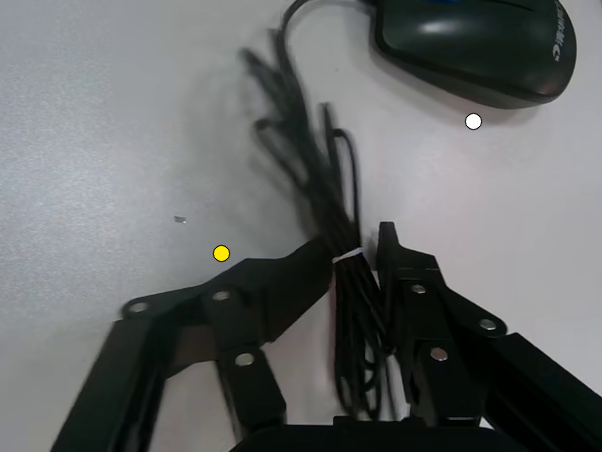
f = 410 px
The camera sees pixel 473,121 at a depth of 18.8 cm.
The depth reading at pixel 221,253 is 15.5 cm.
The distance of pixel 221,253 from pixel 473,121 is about 13.0 cm.
